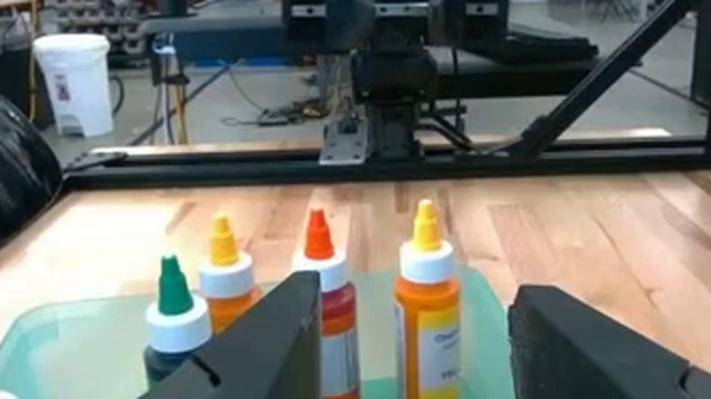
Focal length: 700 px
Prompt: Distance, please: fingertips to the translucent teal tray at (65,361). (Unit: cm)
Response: 32.6 centimeters.

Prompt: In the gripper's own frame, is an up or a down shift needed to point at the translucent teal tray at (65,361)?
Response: Down.

